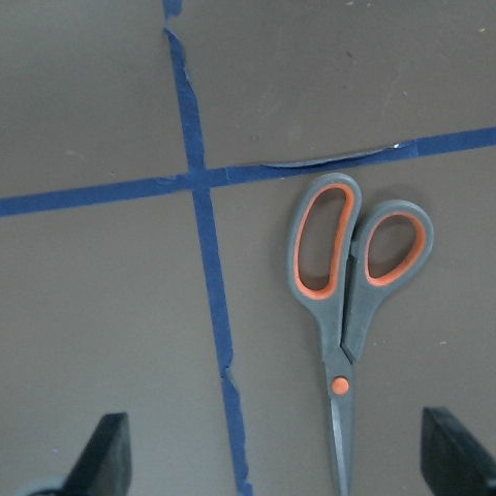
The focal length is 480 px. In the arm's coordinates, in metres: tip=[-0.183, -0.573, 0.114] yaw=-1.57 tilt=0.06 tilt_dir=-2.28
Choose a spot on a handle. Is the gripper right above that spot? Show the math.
Handle: at (324, 302)
Going straight down, the gripper lands at: (250, 321)
Offset right in the picture ≈ 0.042 m
Offset up in the picture ≈ 0.012 m
Picture right, in the arm's axes = (cos(yaw), sin(yaw)) = (cos(-1.57), sin(-1.57)) = (0.001, -1.000)
Picture up, in the arm's axes = (-sin(yaw), cos(yaw)) = (1.000, 0.001)
Move = offset right · picture right + offset up · picture up = 0.042 · (0.001, -1.000) + 0.012 · (1.000, 0.001) = (0.012, -0.042) m
Target = tip + move = (-0.183, -0.573) + (0.012, -0.042) = (-0.171, -0.615) m
Distance to move = √(0.012² + (-0.042)²) = 0.044 m
Lined up (within 0.02 m)? 0.044 ≥ 0.02, so no
